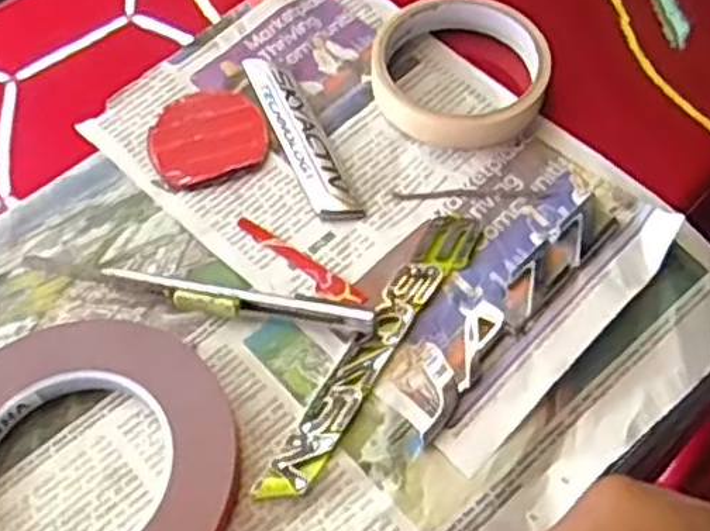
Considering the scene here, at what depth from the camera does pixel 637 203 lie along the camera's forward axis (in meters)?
0.397

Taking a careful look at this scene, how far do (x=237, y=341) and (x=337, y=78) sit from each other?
6.16 inches

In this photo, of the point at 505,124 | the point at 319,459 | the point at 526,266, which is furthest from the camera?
the point at 505,124

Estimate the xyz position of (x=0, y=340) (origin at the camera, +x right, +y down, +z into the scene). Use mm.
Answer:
(-154, 32, 385)

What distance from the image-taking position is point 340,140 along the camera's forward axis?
1.410 feet

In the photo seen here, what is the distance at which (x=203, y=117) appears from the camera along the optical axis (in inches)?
17.12

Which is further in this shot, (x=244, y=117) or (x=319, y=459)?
(x=244, y=117)

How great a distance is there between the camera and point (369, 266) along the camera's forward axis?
0.393 m

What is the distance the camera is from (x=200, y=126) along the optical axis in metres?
0.434

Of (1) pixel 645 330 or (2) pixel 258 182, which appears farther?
(2) pixel 258 182

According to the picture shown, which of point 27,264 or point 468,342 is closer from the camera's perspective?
point 468,342

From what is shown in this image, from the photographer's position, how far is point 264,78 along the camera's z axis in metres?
0.446

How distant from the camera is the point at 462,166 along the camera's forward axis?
420 mm

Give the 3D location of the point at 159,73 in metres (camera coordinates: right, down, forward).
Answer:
(-0.101, -0.100, 0.455)

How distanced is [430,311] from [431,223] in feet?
0.146

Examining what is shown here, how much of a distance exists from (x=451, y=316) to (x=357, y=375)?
49 millimetres

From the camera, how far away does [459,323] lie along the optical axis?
36.9cm

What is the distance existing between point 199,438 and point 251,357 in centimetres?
4.3

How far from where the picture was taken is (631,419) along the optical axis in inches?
13.72

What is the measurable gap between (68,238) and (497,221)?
0.199 metres

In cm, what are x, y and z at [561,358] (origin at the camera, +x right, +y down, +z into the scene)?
(8.4, 3.8, 35.4)

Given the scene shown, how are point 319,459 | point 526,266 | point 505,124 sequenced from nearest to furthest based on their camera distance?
point 319,459, point 526,266, point 505,124

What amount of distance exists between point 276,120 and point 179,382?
14.6cm
